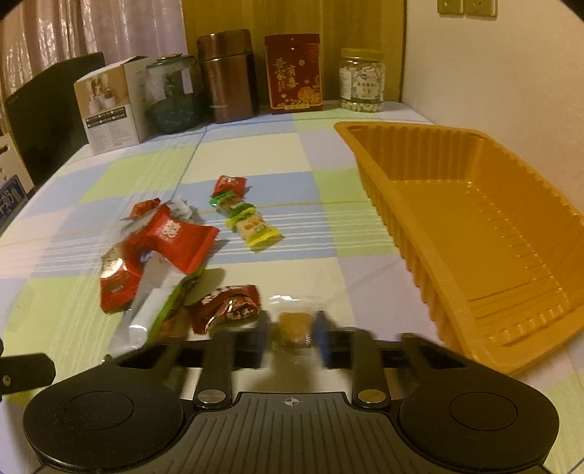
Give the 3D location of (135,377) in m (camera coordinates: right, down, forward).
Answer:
(-0.041, 0.033, 0.058)

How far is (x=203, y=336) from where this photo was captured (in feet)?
0.546

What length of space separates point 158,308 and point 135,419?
12.6 cm

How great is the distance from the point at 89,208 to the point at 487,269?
46.9 cm

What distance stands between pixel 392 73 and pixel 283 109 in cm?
30.2

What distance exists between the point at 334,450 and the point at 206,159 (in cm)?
39.6

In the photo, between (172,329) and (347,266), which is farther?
(347,266)

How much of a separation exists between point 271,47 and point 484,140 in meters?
0.395

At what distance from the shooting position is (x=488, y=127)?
31.3cm

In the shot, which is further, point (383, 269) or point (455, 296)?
point (383, 269)

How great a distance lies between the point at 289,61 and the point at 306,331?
19.69 inches

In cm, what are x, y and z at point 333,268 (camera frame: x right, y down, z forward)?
(3.3, 1.2, 20.5)

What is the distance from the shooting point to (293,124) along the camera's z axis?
0.453 meters

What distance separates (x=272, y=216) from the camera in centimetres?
25.7

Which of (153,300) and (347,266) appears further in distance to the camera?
(347,266)

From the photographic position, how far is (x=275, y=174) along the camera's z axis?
0.318 m

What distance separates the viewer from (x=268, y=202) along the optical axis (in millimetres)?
276

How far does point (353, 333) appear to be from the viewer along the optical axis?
0.092 metres

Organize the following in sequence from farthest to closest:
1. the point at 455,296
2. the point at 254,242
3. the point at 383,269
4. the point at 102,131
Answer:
1. the point at 102,131
2. the point at 254,242
3. the point at 383,269
4. the point at 455,296

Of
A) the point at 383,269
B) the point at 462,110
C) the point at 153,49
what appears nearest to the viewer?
the point at 383,269

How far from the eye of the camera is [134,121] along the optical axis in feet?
1.424

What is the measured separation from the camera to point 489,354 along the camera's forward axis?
3.15 inches

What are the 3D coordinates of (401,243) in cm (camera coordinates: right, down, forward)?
(8.3, -0.7, 19.2)
